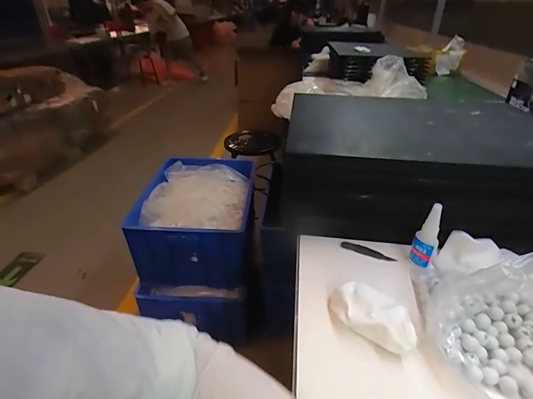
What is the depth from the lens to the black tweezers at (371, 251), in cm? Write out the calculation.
Edges: (341, 242), (397, 261)
True size parallel to the image plane ≈ 9.5 cm
Size in pixels = √((397 − 341)² + (261 − 242)²) = 59 px
Focal length ≈ 320 px
Depth = focal length × true size / size in pixels = 320 × 9.5 / 59 = 51.5 cm
